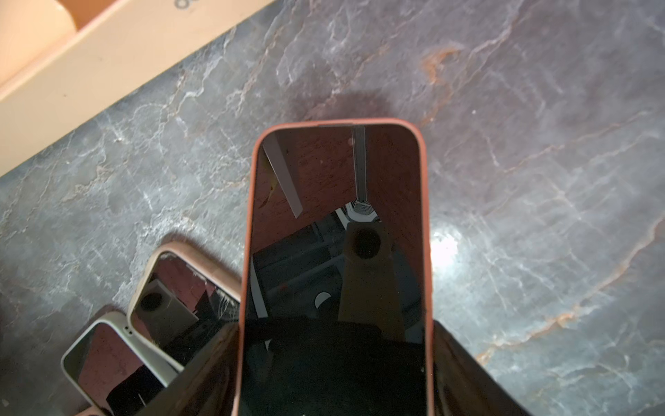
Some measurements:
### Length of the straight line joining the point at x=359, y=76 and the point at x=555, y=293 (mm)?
156 millimetres

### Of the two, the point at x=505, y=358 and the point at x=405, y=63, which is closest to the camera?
The point at x=405, y=63

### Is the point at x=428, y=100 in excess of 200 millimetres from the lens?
No

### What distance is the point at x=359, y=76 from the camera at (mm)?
124 millimetres

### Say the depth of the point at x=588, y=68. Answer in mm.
109 millimetres

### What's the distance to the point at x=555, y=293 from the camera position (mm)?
130 millimetres

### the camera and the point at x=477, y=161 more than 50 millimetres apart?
Yes

